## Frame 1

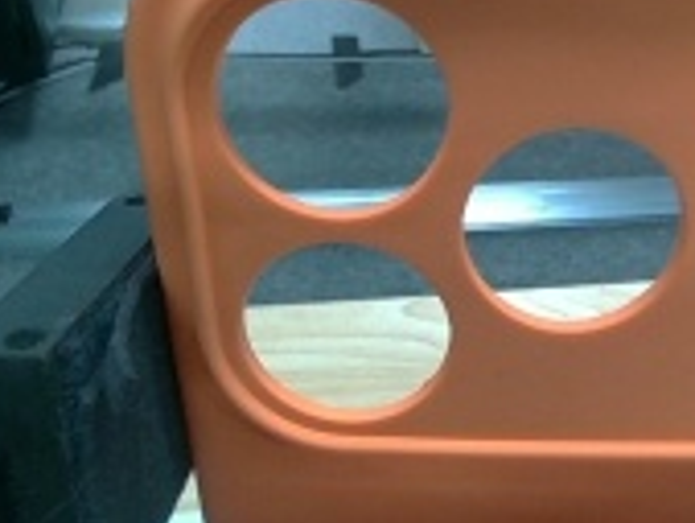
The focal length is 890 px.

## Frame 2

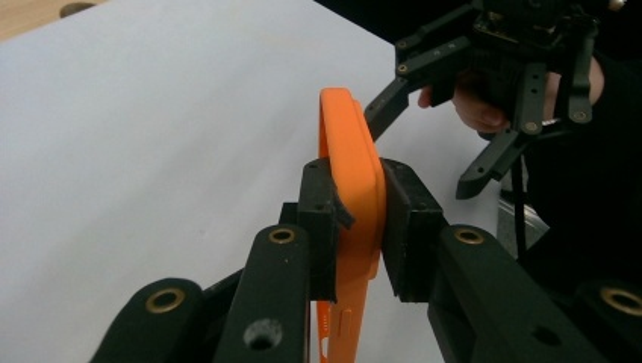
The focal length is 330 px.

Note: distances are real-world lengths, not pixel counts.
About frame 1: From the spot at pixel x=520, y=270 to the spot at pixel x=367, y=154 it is 0.3m.
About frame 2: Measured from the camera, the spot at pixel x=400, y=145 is 0.4m away.
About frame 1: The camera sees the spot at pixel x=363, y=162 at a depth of 1.4m.
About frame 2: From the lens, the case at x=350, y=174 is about 0.1m away.
